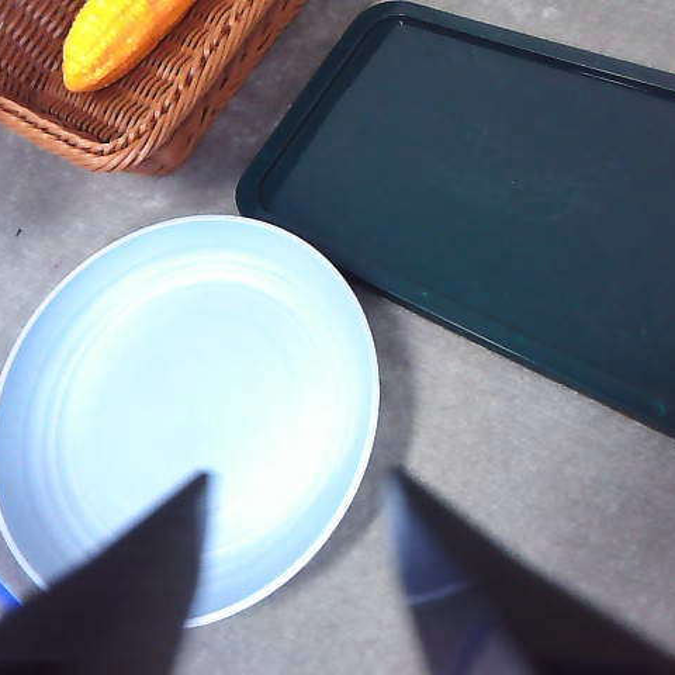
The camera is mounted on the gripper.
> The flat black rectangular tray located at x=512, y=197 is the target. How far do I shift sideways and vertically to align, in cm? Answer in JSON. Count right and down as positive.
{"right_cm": 10.3, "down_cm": -2.3}
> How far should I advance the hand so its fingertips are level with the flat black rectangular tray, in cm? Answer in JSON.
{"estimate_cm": 20.6}
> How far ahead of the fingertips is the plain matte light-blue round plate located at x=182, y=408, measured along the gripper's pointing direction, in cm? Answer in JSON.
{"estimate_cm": 18.0}
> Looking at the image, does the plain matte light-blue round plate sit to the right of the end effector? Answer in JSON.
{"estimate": false}
